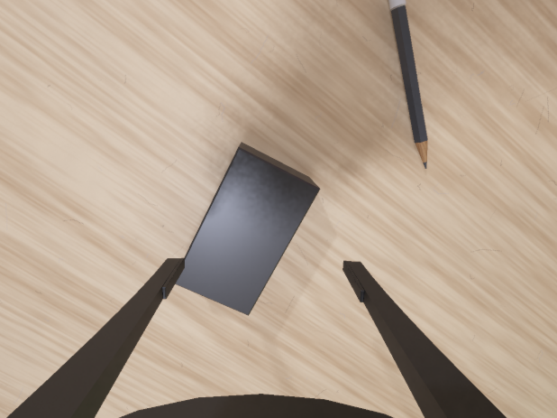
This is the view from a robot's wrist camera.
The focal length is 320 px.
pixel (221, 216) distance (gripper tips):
5.9 centimeters
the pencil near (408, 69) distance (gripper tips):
16.9 centimeters
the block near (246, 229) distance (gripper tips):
5.4 centimeters
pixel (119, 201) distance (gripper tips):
14.6 centimeters
